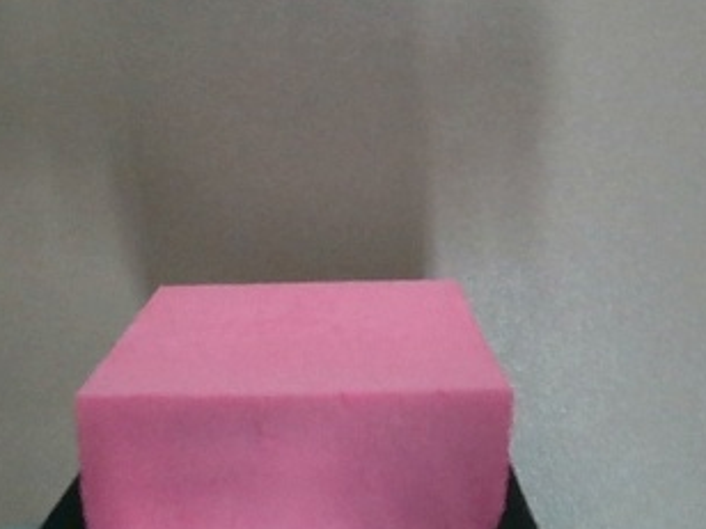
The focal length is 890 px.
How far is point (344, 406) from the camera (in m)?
0.118
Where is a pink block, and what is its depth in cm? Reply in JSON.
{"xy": [294, 447], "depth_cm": 11.9}
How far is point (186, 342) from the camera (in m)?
0.138
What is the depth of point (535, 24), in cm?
19.7
